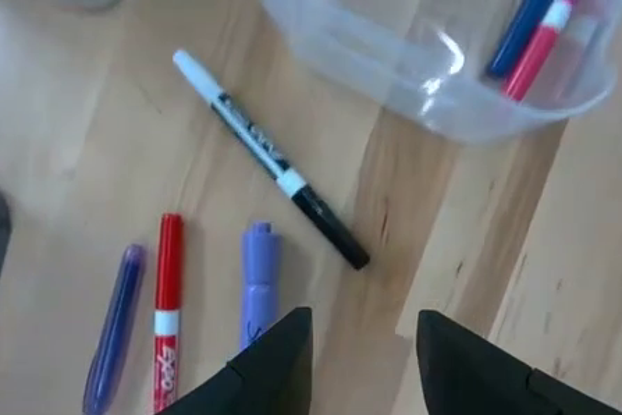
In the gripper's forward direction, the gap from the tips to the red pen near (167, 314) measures 96 millimeters.
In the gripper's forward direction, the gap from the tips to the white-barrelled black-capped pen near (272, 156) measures 118 millimeters.
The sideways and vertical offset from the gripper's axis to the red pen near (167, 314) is 89 millimeters left and 44 millimeters down.
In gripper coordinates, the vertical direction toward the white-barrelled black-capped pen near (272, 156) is up.
